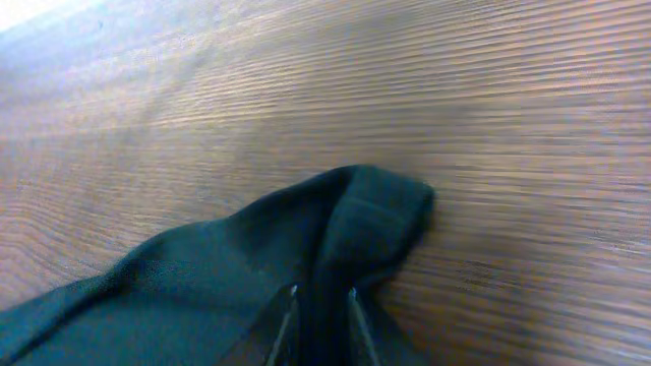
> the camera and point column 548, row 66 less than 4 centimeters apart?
Nope.
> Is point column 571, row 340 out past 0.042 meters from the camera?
Yep.
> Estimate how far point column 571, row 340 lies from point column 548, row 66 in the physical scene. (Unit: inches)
Roughly 3.0 inches.
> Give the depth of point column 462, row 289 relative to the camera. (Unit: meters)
Roughly 0.092 meters.
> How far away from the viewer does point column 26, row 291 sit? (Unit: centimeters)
Roughly 19.3 centimeters.
